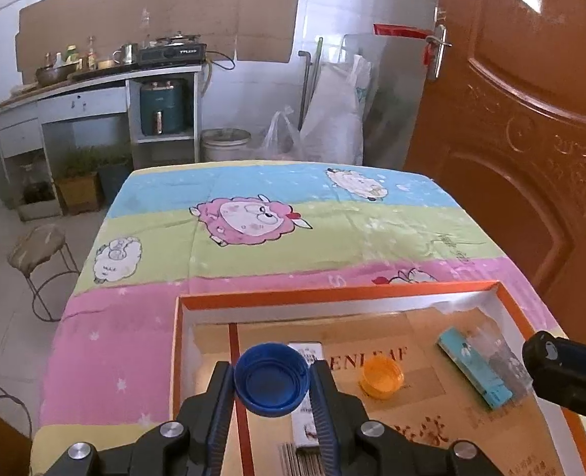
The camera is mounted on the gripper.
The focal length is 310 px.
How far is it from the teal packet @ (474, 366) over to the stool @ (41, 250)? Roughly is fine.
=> Somewhere around 118 cm.
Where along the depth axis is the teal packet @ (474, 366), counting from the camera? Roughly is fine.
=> Estimated at 20 cm.
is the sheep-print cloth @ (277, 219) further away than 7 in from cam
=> yes
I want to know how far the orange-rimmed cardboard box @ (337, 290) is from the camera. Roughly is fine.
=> 23 cm from the camera.
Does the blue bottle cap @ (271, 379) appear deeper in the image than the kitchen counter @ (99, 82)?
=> no
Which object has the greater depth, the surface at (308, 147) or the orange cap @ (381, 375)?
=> It's the surface at (308, 147).
